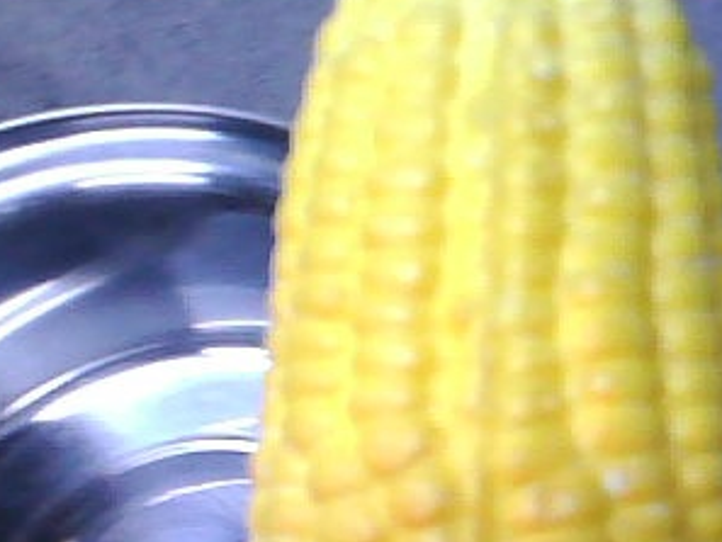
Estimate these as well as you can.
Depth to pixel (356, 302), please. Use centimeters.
8.8 centimeters
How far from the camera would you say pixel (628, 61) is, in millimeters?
91 millimeters
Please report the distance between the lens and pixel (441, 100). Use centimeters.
9.0 centimeters
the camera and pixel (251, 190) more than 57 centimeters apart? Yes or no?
no
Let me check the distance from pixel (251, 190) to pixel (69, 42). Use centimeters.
27.0 centimeters
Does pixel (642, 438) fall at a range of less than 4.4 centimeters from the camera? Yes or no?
no
